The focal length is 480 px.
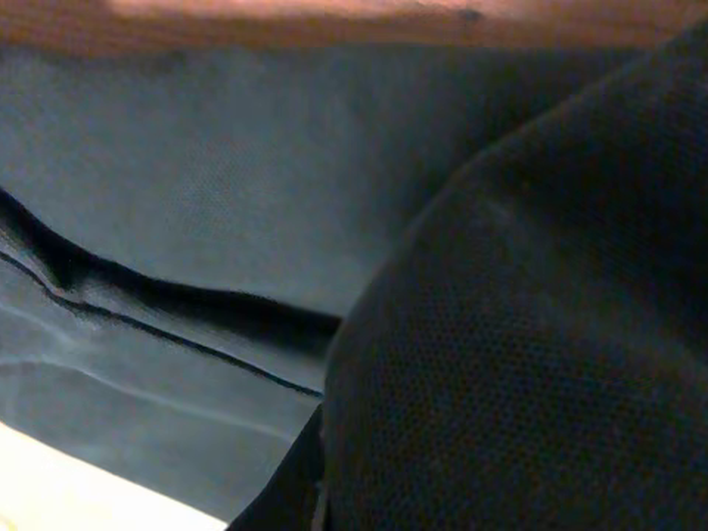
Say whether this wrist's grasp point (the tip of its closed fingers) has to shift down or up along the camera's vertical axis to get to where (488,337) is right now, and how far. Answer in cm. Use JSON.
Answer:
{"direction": "up", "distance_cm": 2.5}

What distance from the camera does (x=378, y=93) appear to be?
98 millimetres

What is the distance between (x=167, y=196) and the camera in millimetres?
112

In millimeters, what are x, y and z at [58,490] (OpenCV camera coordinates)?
(-125, 95, 204)

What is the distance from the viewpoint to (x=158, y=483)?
0.172 m

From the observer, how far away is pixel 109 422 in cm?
16.5

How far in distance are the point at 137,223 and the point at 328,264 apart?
4.7cm

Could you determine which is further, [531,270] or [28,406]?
[28,406]

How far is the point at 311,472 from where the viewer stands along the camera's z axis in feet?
0.218

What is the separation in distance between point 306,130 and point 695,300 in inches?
3.08

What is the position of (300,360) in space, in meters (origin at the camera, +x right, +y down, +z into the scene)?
(-0.014, 0.025, 0.124)

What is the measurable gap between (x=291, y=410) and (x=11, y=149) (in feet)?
0.311

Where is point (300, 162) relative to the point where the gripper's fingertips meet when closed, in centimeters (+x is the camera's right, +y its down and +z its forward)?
(-1.4, -5.7, 0.9)

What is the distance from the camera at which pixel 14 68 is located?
107 millimetres

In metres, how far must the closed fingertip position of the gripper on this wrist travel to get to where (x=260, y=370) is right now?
0.045

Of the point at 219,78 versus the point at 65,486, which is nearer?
the point at 219,78

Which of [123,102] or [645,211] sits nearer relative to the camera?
[645,211]

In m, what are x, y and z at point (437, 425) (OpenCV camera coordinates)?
(0.011, 0.021, 0.063)

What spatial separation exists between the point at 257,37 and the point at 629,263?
0.324 ft

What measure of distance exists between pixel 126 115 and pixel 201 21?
0.035 meters

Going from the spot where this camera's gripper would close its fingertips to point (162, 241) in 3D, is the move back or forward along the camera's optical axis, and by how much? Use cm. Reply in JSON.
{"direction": "forward", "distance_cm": 2.2}

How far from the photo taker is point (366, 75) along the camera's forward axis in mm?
98

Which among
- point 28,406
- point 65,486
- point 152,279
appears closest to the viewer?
point 152,279

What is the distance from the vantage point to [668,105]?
0.243 ft

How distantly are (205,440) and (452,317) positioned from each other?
116mm

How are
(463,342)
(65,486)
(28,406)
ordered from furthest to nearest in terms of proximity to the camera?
(65,486), (28,406), (463,342)

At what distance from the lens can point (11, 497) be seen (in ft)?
0.712
